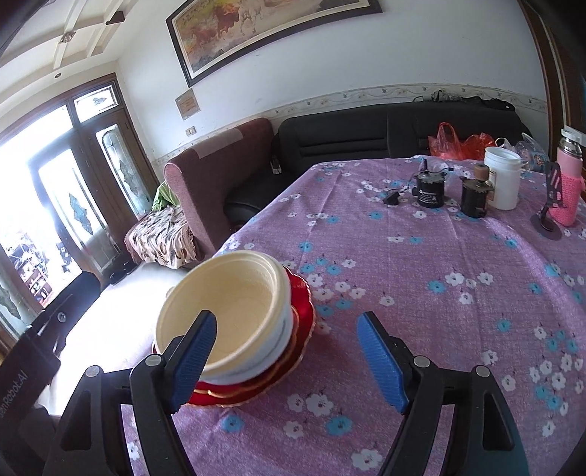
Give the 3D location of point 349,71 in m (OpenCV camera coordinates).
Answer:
(0.414, -1.219, 1.327)

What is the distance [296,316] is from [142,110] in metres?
3.468

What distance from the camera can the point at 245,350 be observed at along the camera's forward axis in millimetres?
151

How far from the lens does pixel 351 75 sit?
1.339 metres

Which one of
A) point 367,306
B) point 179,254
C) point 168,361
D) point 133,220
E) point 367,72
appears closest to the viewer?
point 168,361

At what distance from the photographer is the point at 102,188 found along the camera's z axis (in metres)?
2.162

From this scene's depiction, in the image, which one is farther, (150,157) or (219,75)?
(150,157)

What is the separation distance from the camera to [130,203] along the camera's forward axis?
2603 millimetres

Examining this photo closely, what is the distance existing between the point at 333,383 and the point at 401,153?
1.377 metres

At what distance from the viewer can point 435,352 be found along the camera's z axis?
18.2 cm

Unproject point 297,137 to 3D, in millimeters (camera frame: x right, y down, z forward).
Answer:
(34, -731, 1579)

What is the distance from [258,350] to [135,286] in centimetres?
246.3

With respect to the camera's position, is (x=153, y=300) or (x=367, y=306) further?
(x=153, y=300)

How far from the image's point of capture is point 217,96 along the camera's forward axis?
73.43 inches

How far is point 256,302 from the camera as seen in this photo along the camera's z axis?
239 millimetres

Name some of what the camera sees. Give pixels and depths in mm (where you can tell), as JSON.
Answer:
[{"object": "black motor", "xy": [429, 187], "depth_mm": 371}, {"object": "dark jar", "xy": [474, 195], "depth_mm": 309}, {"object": "phone stand", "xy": [554, 191]}, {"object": "white tub", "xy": [502, 177]}]

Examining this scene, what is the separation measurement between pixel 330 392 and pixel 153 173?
3.569 meters

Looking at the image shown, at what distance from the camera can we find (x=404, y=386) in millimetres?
60
